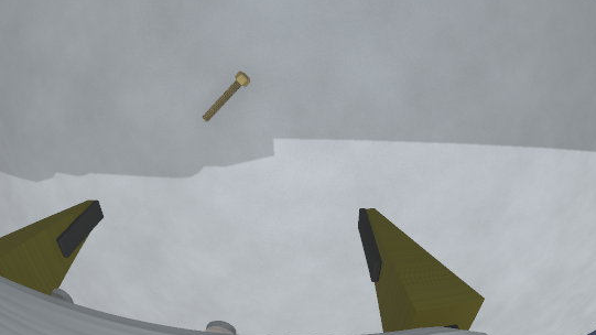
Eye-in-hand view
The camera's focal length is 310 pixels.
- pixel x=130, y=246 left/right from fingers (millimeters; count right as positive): -86
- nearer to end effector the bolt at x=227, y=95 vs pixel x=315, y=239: bolt at x=227, y=95
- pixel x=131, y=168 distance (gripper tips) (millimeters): 89
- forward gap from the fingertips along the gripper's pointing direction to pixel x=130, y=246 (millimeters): 57
